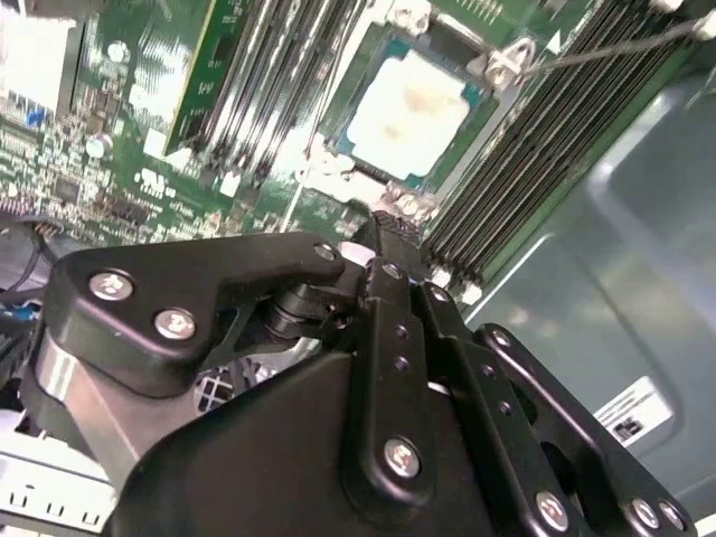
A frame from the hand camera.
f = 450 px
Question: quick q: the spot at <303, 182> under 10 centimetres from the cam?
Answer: No

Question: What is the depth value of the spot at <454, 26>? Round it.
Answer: Approx. 17 centimetres

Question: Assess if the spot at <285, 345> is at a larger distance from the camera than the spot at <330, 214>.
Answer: No

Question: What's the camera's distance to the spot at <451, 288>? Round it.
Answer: Approx. 23 centimetres

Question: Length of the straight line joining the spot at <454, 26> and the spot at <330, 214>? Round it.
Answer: Approx. 10 centimetres

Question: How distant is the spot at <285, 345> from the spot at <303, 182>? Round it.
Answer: Approx. 13 centimetres

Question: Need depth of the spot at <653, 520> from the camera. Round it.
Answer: Approx. 8 centimetres

